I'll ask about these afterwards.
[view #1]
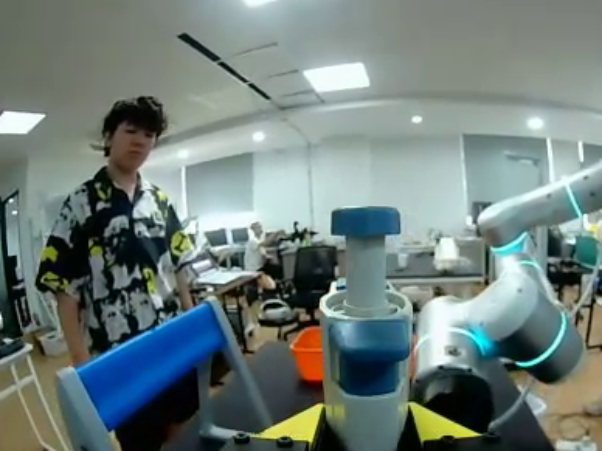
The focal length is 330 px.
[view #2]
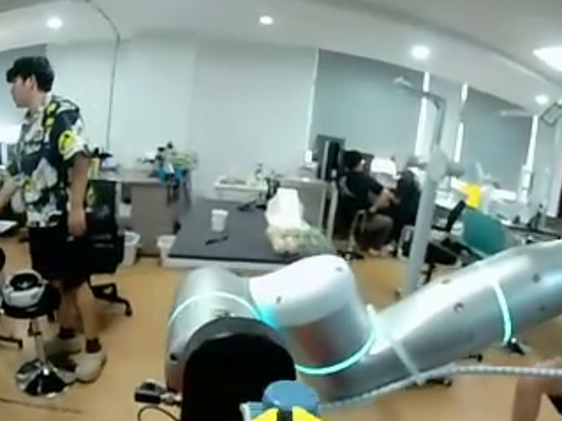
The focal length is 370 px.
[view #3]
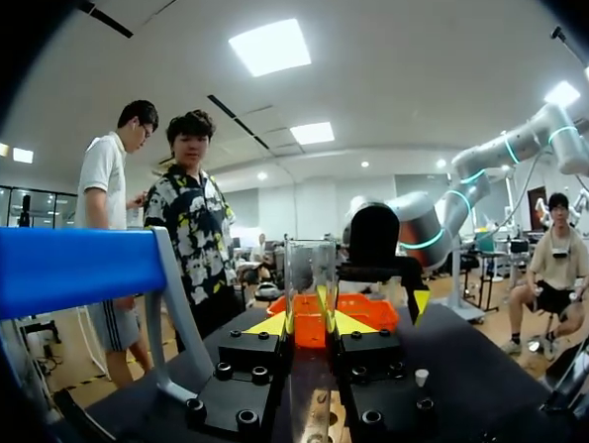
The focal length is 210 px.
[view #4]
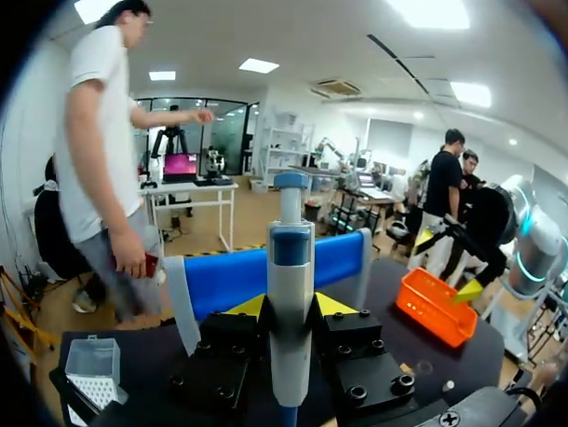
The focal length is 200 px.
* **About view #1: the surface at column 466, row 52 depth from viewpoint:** 2.45 m
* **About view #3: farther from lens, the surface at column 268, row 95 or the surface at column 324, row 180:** the surface at column 324, row 180
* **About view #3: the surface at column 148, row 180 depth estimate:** 4.09 m
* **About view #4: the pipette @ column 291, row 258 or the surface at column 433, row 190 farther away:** the surface at column 433, row 190
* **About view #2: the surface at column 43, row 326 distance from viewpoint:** 1.96 m
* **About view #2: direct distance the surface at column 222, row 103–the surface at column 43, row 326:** 3.51 m
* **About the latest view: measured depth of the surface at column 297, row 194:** 0.10 m
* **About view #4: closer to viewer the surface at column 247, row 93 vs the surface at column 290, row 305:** the surface at column 290, row 305
